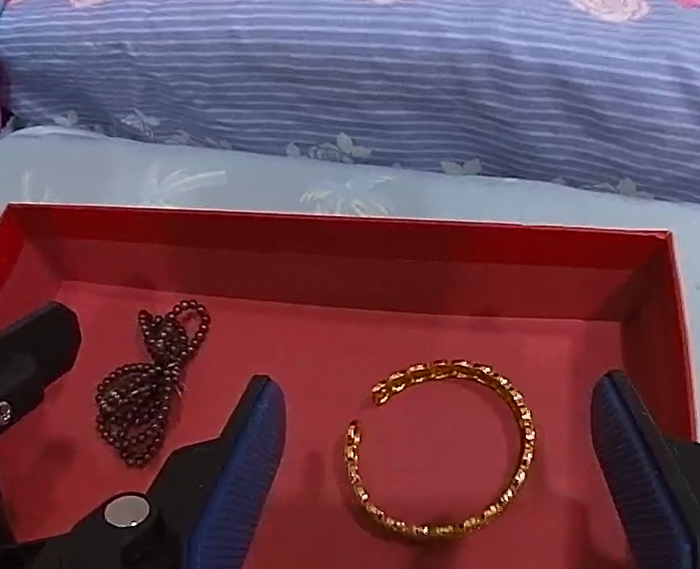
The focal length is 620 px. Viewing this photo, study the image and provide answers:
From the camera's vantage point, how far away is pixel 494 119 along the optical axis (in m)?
0.268

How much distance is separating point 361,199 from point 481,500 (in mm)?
130

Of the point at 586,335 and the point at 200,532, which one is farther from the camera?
the point at 586,335

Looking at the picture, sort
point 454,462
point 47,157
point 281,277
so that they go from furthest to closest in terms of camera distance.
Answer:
point 47,157, point 281,277, point 454,462

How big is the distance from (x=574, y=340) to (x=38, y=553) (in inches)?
6.72

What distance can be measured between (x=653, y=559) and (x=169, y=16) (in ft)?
1.059

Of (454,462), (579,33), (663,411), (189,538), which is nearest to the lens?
(189,538)

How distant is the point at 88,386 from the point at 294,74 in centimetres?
17.1

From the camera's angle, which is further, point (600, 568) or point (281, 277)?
point (281, 277)

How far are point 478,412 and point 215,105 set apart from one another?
21.7cm

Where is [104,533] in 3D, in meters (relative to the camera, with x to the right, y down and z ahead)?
(-0.034, 0.034, 0.075)

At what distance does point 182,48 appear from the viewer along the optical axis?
0.302 metres

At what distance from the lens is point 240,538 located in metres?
0.092

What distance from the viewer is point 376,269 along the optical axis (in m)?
0.199

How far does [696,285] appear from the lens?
19.8cm

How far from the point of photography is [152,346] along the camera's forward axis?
22.0cm

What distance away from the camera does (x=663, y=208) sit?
0.724 feet

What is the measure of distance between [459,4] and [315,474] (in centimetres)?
20.9

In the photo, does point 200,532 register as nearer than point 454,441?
Yes

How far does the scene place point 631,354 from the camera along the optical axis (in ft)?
0.612

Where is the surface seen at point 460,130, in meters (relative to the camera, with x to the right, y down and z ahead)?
(0.051, -0.071, 0.280)

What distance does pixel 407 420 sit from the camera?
19.4cm

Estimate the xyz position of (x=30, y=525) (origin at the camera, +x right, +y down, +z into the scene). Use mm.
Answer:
(-119, 89, 194)
